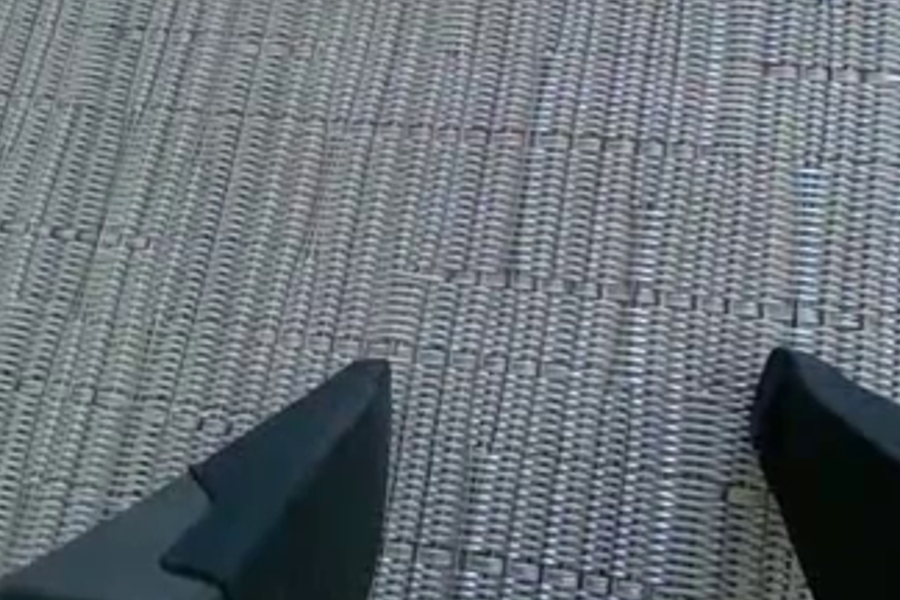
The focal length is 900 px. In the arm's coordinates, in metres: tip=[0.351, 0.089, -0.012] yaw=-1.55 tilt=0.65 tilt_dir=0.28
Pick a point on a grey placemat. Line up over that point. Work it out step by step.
Grey placemat: at (734, 79)
Going straight down, the gripper lands at: (599, 405)
Gap right in the image ≈ 0.020 m
Gap up in the image ≈ 0.045 m
Image right, in the arm's axes = (cos(yaw), sin(yaw)) = (cos(-1.55), sin(-1.55)) = (0.021, -1.000)
Image up, in the arm's axes = (-sin(yaw), cos(yaw)) = (1.000, 0.021)
Move = gap right · image right + gap up · image up = 0.020 · (0.021, -1.000) + 0.045 · (1.000, 0.021) = (0.045, -0.019) m
Goal = tip + move = (0.351, 0.089) + (0.045, -0.019) = (0.396, 0.070) m
Distance to move = √(0.045² + (-0.019)²) = 0.049 m
Lined up before moving (within 0.02 m)? 0.049 ≥ 0.02, so no
